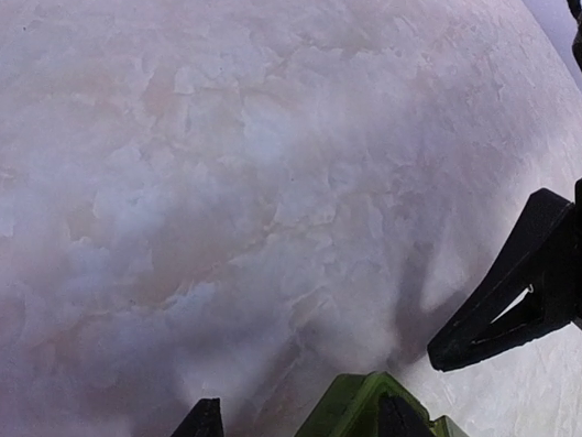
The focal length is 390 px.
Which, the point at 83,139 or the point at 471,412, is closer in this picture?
the point at 83,139

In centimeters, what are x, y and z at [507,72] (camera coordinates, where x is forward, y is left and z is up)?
(28.3, -18.6, 12.7)

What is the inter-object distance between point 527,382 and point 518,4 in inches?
19.21

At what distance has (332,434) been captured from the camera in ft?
0.313

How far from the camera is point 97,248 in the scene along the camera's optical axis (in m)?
0.102

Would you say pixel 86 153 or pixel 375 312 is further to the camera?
pixel 375 312

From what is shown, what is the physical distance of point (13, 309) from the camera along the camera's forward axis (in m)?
0.085

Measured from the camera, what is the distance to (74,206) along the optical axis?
4.00 inches

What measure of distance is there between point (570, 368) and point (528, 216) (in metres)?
0.152

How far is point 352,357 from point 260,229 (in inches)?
2.15

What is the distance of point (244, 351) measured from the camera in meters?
0.112

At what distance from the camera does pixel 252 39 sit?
15.4cm

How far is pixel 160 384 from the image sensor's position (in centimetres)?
9.8

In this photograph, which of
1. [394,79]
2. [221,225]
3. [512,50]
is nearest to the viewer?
[221,225]

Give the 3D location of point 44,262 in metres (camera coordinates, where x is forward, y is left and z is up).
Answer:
(0.093, 0.069, -0.012)

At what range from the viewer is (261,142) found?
0.139 meters

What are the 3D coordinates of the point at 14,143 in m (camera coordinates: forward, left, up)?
(0.097, 0.085, 0.023)

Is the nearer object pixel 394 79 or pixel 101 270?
pixel 101 270

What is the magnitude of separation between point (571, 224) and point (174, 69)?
6.40 inches

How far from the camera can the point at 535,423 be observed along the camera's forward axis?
6.60 inches

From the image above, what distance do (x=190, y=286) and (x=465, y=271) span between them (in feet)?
0.420

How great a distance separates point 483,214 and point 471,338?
8.5 cm

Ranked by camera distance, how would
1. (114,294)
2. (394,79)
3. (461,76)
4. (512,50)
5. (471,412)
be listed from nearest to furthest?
(114,294) → (471,412) → (394,79) → (461,76) → (512,50)
